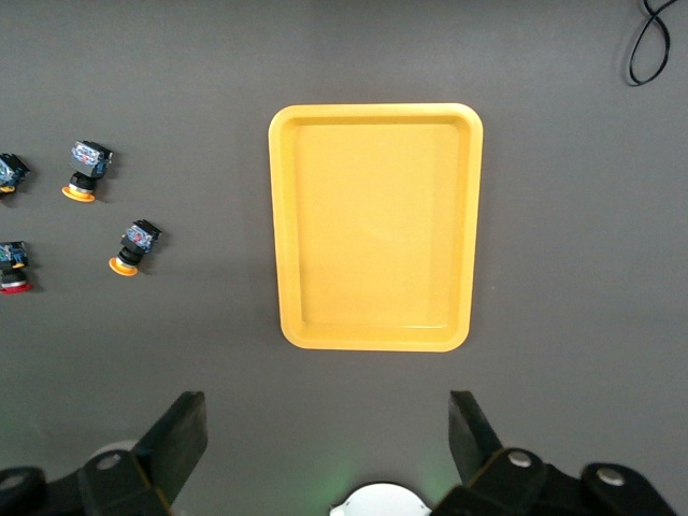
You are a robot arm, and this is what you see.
- viewer distance to the surface at <155, 123>: 22 in.
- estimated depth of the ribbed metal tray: No ribbed metal tray visible.
- the yellow tray camera range: 23 in.
- depth at the surface at <519, 471>: 4 in.
